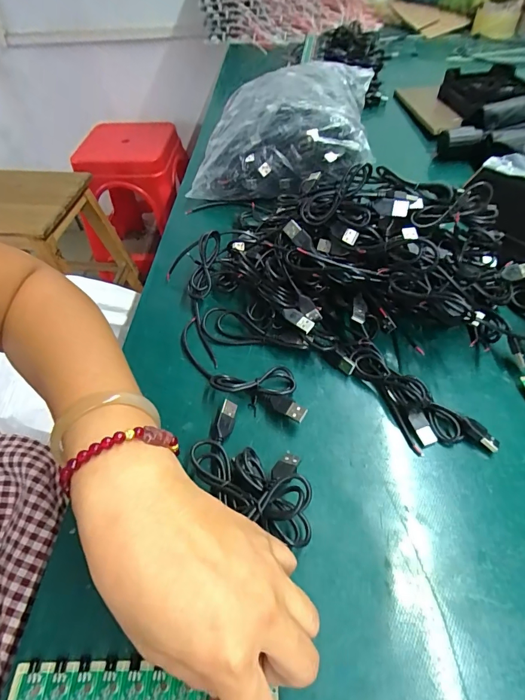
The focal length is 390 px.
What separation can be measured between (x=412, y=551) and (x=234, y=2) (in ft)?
3.750

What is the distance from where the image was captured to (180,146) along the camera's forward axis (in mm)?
1339

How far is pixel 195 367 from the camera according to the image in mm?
350

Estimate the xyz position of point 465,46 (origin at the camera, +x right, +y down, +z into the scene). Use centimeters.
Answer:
(49.0, -73.1, 95.0)

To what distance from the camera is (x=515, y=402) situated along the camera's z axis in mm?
330

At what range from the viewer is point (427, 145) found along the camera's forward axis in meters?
0.631

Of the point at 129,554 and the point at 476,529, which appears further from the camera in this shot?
the point at 476,529

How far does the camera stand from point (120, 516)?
176mm

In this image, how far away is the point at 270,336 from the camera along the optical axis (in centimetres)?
36.1

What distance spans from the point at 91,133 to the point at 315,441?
138.6 centimetres

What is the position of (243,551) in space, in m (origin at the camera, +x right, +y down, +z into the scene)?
(-0.009, 0.095, 0.185)

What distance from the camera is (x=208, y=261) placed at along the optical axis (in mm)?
404

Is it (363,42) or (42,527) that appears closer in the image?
(42,527)

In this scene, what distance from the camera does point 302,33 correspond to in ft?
3.173

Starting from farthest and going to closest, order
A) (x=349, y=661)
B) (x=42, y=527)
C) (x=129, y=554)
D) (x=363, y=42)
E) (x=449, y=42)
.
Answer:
(x=449, y=42)
(x=363, y=42)
(x=42, y=527)
(x=349, y=661)
(x=129, y=554)

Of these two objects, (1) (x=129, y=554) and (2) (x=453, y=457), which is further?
(2) (x=453, y=457)

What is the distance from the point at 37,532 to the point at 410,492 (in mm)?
305

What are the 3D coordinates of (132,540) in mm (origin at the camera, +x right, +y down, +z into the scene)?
(-57, 83, 172)

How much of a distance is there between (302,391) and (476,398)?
0.481 ft

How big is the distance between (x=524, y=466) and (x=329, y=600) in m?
0.178

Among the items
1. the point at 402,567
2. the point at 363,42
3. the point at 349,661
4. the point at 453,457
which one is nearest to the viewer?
the point at 349,661

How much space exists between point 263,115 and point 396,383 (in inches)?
14.25

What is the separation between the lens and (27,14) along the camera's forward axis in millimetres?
1094
